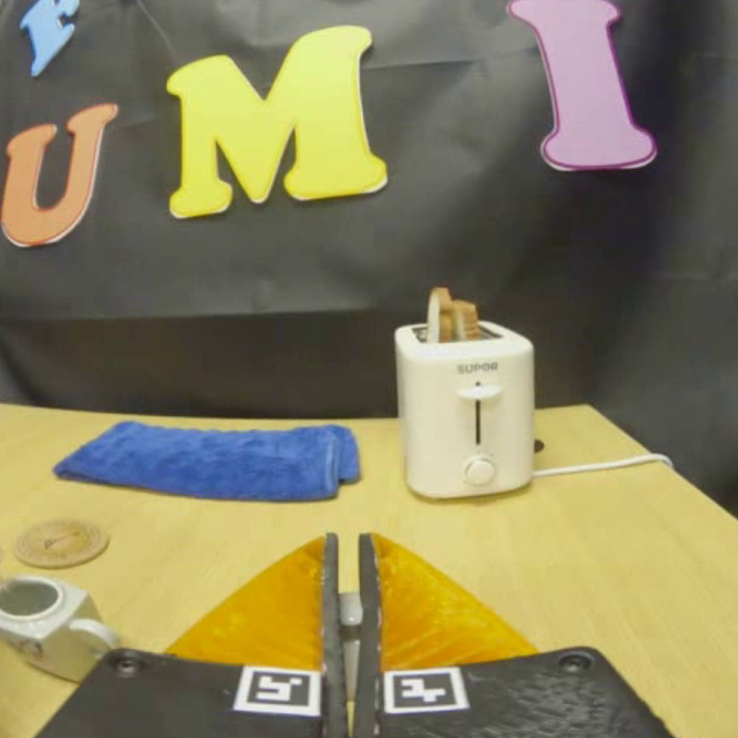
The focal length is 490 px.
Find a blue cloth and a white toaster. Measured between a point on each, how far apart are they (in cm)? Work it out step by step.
Blue cloth: at (284, 466), depth ≈ 51.0 cm
White toaster: at (461, 378), depth ≈ 41.5 cm
Gap across the image ≈ 21.0 cm
Depth gap = 51.0 - 41.5 = 9.5 cm
Total distance = √(gap across the image² + depth gap²) = √(21.0² + 9.5²) = 23.0 cm
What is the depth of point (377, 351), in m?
0.669
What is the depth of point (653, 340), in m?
0.560
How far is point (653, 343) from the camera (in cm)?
56.1
